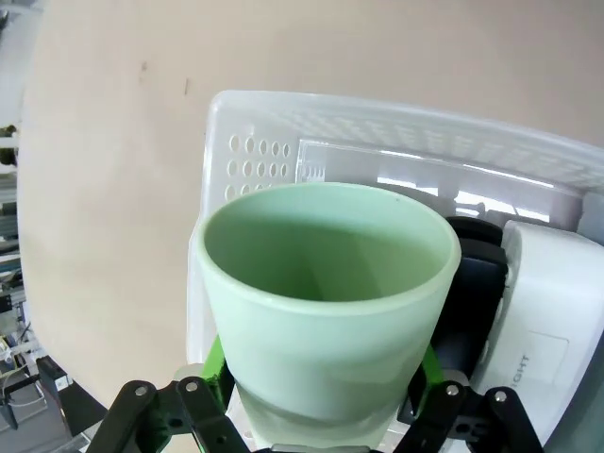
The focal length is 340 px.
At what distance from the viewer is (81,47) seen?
0.942 feet

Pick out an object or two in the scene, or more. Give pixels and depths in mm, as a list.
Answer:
- black stapler (467, 302): 125 mm
- small white box (547, 312): 101 mm

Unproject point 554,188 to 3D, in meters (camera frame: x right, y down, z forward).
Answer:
(0.138, -0.026, 0.151)

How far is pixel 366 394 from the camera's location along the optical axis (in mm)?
96

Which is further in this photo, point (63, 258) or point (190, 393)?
point (63, 258)

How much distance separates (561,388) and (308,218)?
0.132 meters

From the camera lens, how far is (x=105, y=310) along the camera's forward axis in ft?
1.072

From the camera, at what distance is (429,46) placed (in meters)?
0.168

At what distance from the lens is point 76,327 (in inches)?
14.33

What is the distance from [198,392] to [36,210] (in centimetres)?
43.2

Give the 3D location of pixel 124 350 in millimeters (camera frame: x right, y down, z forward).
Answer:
(-196, 127, 324)

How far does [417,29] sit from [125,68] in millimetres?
252

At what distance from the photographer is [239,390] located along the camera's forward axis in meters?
0.119

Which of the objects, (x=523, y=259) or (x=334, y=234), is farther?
(x=334, y=234)

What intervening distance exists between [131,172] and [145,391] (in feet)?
0.738

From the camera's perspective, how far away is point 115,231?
0.296m

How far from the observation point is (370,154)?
192mm

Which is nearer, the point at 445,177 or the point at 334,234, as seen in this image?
the point at 334,234
